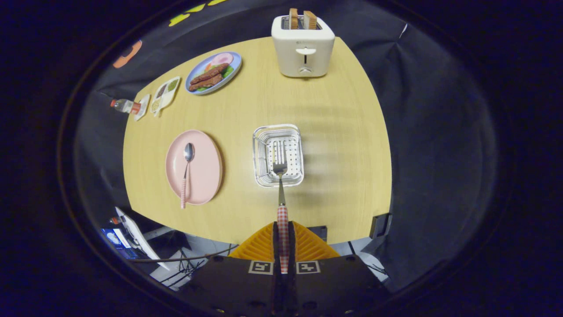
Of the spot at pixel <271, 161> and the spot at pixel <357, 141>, the spot at pixel <357, 141> is lower.
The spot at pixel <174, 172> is 2cm above the table.
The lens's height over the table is 31cm.
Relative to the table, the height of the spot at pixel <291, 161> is 2cm.
